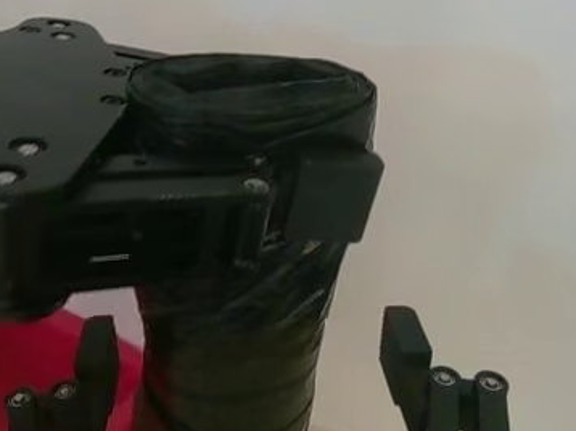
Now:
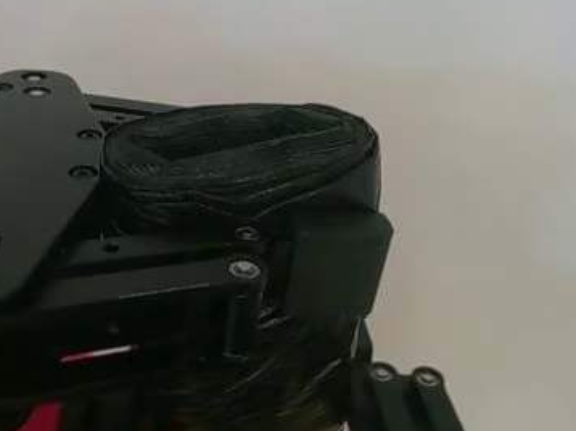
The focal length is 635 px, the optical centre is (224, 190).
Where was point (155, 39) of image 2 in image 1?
[157, 9]
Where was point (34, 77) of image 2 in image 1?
[59, 24]
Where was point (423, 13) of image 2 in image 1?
out of view
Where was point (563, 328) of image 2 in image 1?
[530, 298]
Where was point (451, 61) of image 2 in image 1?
[437, 41]
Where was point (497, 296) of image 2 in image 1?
[470, 266]
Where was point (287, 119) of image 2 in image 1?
[287, 68]
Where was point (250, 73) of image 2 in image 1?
[247, 45]
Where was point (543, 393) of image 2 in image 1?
[507, 359]
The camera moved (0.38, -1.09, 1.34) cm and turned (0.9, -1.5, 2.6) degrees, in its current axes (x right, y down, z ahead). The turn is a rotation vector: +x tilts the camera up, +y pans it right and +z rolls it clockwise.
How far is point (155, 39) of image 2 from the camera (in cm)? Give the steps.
In image 1: (157, 9)
Lens distortion: small
Corrected for the turn = (157, 9) rotated by (-0.9, 1.5, -2.6) degrees = (166, 23)
Parallax in y = 23 - 39 = -16 px
Pixels from centre = 23 - 190 = -167 px
Depth = (focal length · move down - pixels from centre · move ahead) / parallax = (635 · (-1.09) - (-167) · 1.34) / (-16) = (-692.15 - (-223.78)) / (-16) = -468.37 / (-16) = 29.3 cm
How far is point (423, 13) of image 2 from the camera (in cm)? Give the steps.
In image 1: out of view, so can't triangulate
Depth ≈ 23.0 cm
